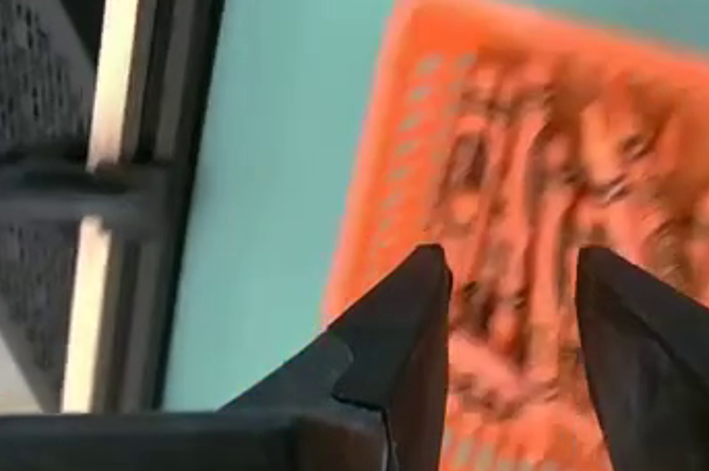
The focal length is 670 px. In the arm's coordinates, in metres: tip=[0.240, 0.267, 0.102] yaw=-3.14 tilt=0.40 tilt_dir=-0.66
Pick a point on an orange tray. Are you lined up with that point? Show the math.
Orange tray: pixel (652, 199)
Going straight down, the gripper lands at: (581, 201)
Gap right in the picture ≈ 0.018 m
Gap up in the picture ≈ 0.002 m
Picture right, in the arm's axes = (cos(yaw), sin(yaw)) = (cos(-3.14), sin(-3.14)) = (-1.000, -0.002)
Picture up, in the arm's axes = (-sin(yaw), cos(yaw)) = (0.002, -1.000)
Move = gap right * picture right + gap up * picture up = 0.018 * (-1.000, -0.002) + 0.002 * (0.002, -1.000) = (-0.018, -0.002) m
New position = tip + move = (0.240, 0.267) + (-0.018, -0.002) = (0.222, 0.265) m
Distance to move = sqrt((-0.018)^2 + (-0.002)^2) = 0.018 m
Lined up (within 0.02 m)? 0.018 < 0.02, so yes
